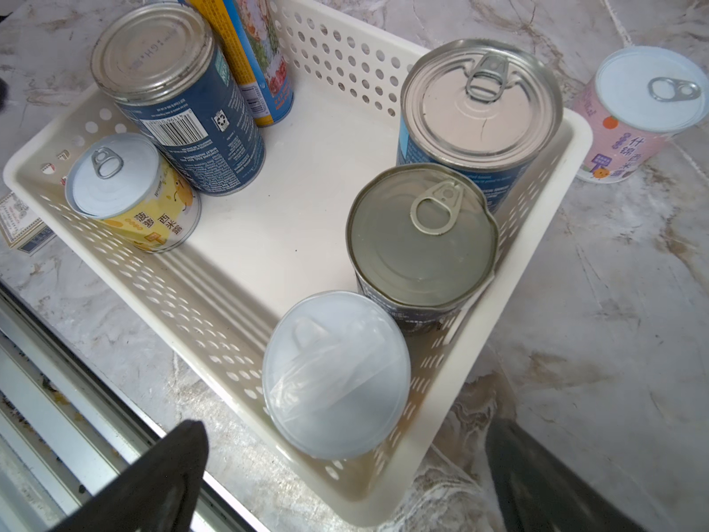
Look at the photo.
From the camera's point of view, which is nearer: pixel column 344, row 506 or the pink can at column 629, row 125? pixel column 344, row 506
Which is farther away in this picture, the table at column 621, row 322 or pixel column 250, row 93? pixel column 250, row 93
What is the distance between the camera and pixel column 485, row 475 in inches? 8.1 inches
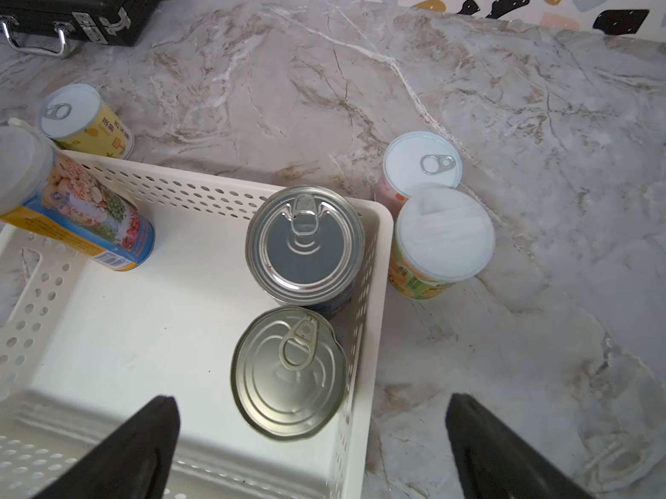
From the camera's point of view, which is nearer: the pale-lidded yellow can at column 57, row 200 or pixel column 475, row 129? the pale-lidded yellow can at column 57, row 200
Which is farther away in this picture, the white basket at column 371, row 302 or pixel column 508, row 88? pixel column 508, row 88
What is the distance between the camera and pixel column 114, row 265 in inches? 11.3 inches
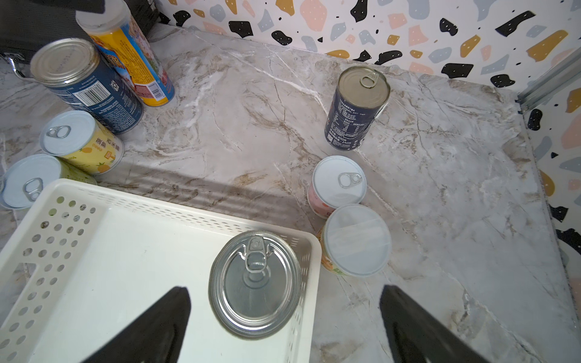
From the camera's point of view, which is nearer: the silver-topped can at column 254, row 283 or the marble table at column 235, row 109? the silver-topped can
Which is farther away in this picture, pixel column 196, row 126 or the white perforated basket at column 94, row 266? pixel column 196, row 126
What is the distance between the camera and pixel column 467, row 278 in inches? 11.7 inches
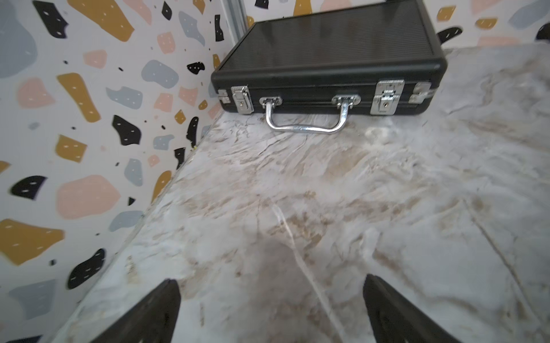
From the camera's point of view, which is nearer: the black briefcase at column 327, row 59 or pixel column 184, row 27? the black briefcase at column 327, row 59
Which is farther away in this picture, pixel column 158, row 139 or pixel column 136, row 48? pixel column 158, row 139
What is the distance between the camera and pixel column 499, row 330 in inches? 4.9 inches
